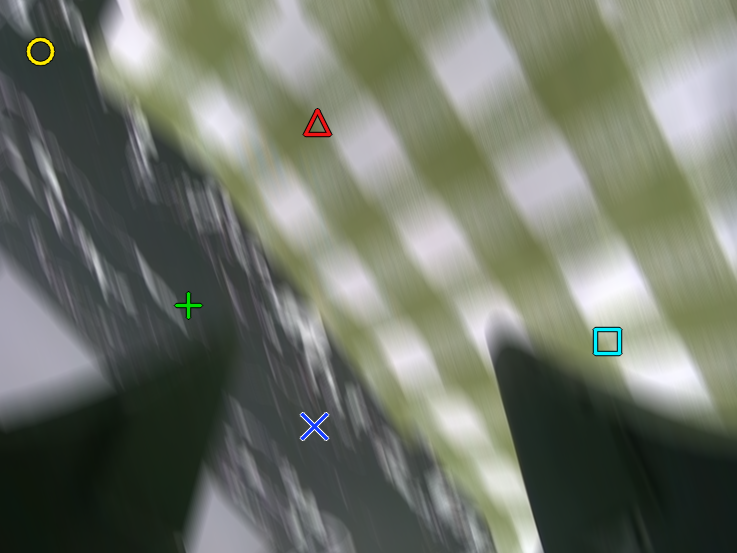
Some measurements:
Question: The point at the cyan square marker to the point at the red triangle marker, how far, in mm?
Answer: 148 mm

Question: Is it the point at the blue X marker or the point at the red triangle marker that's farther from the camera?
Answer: the point at the blue X marker

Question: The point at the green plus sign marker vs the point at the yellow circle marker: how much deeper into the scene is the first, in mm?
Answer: 59 mm

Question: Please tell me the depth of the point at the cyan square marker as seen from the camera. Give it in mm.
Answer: 181 mm

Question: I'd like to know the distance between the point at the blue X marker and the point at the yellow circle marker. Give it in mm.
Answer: 266 mm

